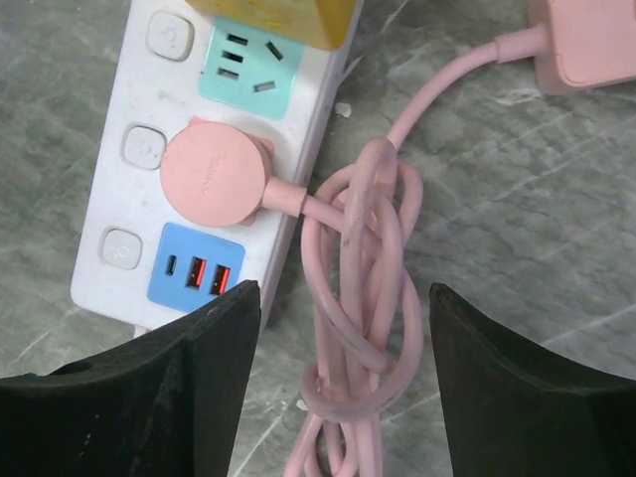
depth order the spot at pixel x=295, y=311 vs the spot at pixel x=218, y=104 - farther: The spot at pixel x=295, y=311
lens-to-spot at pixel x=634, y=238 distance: 0.18 m
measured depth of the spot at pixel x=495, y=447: 0.07 m
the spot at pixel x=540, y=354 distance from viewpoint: 0.08 m
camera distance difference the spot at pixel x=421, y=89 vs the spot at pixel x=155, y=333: 0.07 m
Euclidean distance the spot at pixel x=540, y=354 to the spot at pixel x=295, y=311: 0.14 m
